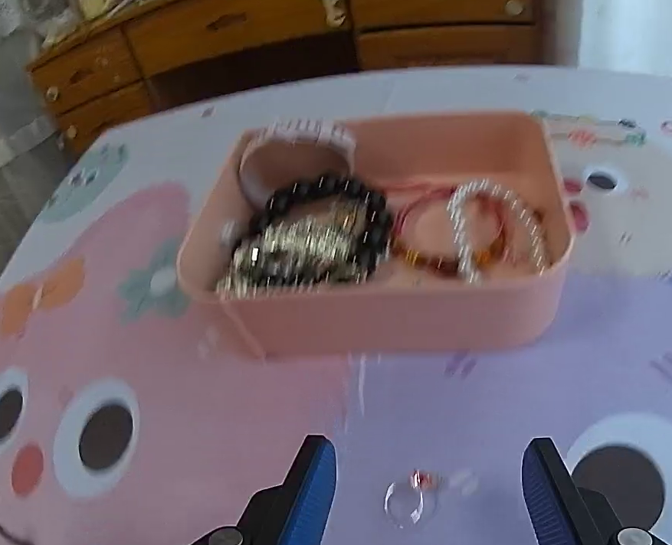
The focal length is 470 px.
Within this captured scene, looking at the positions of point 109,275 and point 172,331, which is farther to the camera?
point 109,275

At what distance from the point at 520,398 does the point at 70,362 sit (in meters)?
0.270

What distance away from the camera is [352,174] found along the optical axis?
27.6 centimetres

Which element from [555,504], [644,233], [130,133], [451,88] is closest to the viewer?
[555,504]

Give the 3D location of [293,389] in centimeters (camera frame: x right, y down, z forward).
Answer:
(-2.0, 5.3, 21.3)

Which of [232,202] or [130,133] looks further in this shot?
[130,133]

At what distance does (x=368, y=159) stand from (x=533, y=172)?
9.8cm

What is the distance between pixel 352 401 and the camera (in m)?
0.201

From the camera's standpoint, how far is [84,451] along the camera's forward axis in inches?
8.75

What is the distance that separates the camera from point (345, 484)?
176 mm

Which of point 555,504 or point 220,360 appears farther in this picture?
point 220,360

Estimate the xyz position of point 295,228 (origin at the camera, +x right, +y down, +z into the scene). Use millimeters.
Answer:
(-23, -25, 263)

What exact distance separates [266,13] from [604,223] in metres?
0.824

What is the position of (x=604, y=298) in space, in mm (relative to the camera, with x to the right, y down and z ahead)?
(129, 10, 200)

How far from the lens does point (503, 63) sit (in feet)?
2.671

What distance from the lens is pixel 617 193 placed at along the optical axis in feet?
0.803

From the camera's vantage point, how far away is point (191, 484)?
194mm

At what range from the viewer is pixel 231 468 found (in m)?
0.194

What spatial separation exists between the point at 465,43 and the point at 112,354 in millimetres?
815

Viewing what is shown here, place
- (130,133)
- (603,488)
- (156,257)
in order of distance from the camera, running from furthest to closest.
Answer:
(130,133), (156,257), (603,488)

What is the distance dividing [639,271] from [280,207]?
0.203 metres

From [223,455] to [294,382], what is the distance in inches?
1.91

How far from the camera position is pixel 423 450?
0.177 meters
